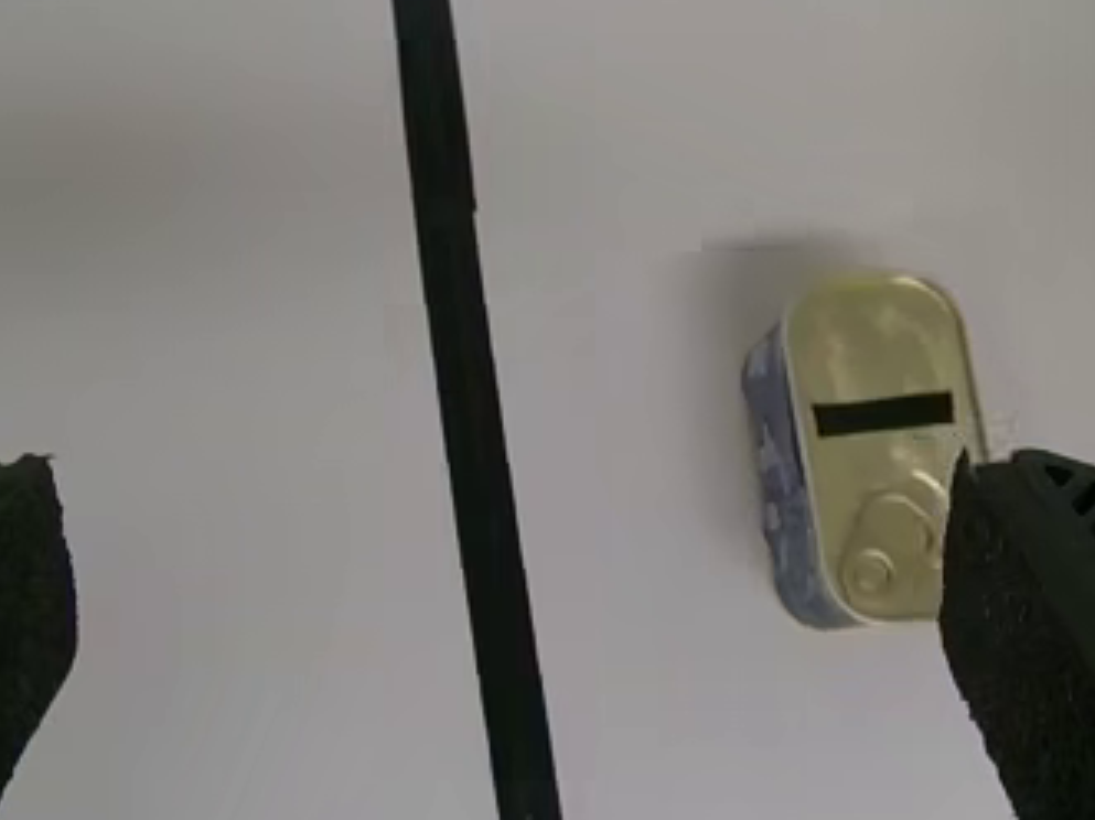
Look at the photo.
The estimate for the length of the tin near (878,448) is 10.0 cm.
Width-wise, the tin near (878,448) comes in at 6.6 cm.
